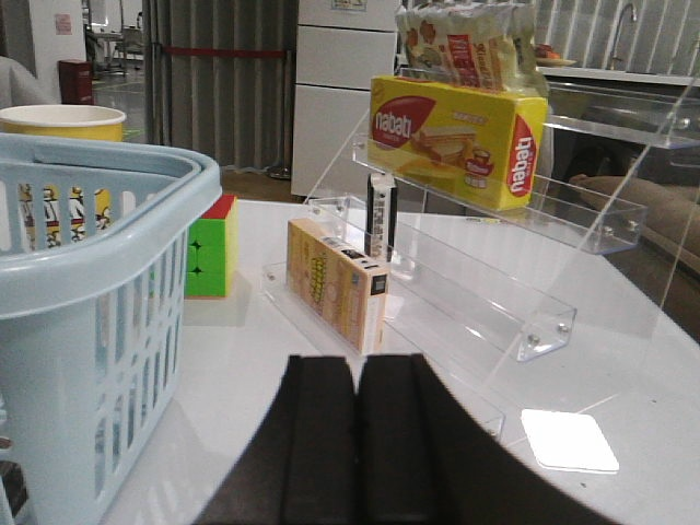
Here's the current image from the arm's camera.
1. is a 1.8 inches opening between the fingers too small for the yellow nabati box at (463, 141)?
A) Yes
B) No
A) Yes
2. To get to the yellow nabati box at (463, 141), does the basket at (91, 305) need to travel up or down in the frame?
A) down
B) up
B) up
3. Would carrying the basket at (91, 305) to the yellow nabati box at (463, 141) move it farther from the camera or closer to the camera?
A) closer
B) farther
B) farther
